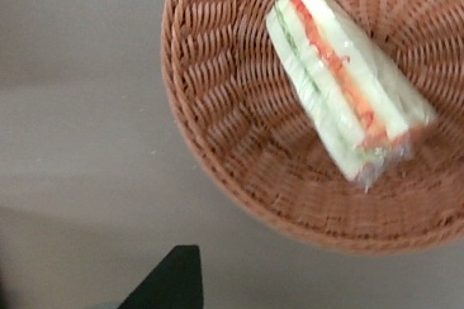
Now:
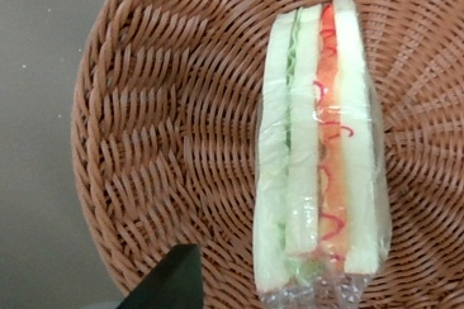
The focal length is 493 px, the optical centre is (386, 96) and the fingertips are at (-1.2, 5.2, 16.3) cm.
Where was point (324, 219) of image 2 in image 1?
[362, 119]
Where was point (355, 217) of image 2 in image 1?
[376, 104]
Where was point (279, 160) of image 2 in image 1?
[316, 102]
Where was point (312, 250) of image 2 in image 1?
[364, 138]
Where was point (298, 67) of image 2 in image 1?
[296, 40]
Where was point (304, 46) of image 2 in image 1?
[292, 24]
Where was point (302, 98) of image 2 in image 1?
[308, 57]
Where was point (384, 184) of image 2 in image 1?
[398, 73]
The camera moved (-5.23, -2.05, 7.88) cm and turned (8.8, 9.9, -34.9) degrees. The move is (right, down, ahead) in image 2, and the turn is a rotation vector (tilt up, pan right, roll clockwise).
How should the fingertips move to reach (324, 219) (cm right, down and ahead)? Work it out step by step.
Match in image 1: (362, 119)
Lens distortion: small
Corrected for the turn = (362, 119) rotated by (-8.8, -9.9, 34.9) degrees = (247, 148)
Disparity in x = 247 - 324 = -77 px
Pixels from centre = 247 - 386 = -139 px
Depth = (focal length · move right - pixels from centre · move ahead) / disparity = (493 · (-5.23) - (-139) · 7.88) / (-77) = (-2578.39 - (-1095.32)) / (-77) = -1483.07 / (-77) = 19.3 cm
Right of the camera = (x - centre x) · depth / focal length = (324 - 386) · 19.3 / 493 = -2.4 cm
Down from the camera = (y - centre y) · depth / focal length = (219 - 96) · 19.3 / 493 = 4.8 cm
Offset = (right, down, depth) - fingertips = (-2.4, 4.8, 19.3) - (-1.2, 5.2, 16.3) = (-1.2, -0.4, 3.0) cm
Between the fingers? no
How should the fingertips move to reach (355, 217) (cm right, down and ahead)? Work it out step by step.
Match in image 1: (376, 104)
Lens distortion: small
Corrected for the turn = (376, 104) rotated by (-8.8, -9.9, 34.9) degrees = (268, 144)
Disparity in x = 268 - 355 = -87 px
Pixels from centre = 268 - 386 = -118 px
Depth = (focal length · move right - pixels from centre · move ahead) / disparity = (493 · (-5.23) - (-118) · 7.88) / (-87) = (-2578.39 - (-929.84)) / (-87) = -1648.55 / (-87) = 18.9 cm
Right of the camera = (x - centre x) · depth / focal length = (355 - 386) · 18.9 / 493 = -1.2 cm
Down from the camera = (y - centre y) · depth / focal length = (217 - 96) · 18.9 / 493 = 4.6 cm
Offset = (right, down, depth) - fingertips = (-1.2, 4.6, 18.9) - (-1.2, 5.2, 16.3) = (0.0, -0.6, 2.6) cm
Between the fingers? no
